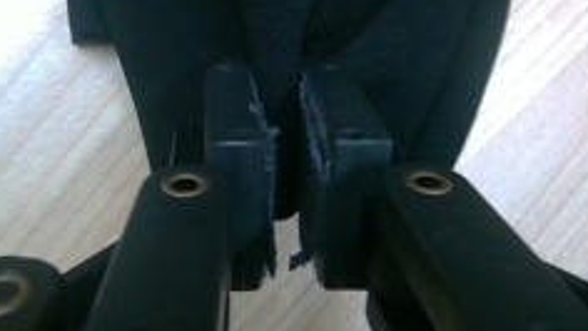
Operator: Pick the farther one: the spot at (524, 130) or the spot at (379, 55).
Robot: the spot at (524, 130)
Operator: Pick the farther one: the spot at (581, 200) or the spot at (297, 85).
Robot: the spot at (581, 200)
Operator: Pick the farther one: the spot at (222, 212) or the spot at (499, 163).
Robot: the spot at (499, 163)
